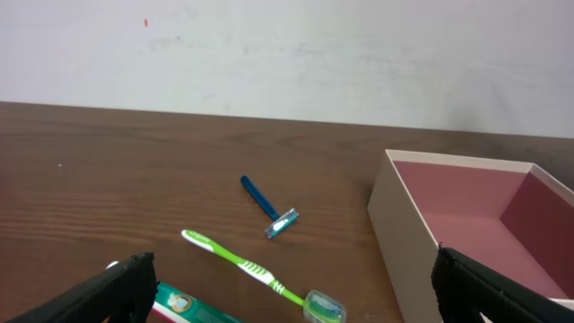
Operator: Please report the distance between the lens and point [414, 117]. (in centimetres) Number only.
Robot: 64.1
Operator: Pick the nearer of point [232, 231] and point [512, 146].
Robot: point [232, 231]
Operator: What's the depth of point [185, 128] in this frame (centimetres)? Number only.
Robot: 53.8
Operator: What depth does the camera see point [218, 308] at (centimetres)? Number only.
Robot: 25.2
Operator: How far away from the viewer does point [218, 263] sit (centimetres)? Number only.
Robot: 29.2
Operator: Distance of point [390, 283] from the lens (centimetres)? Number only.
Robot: 29.2
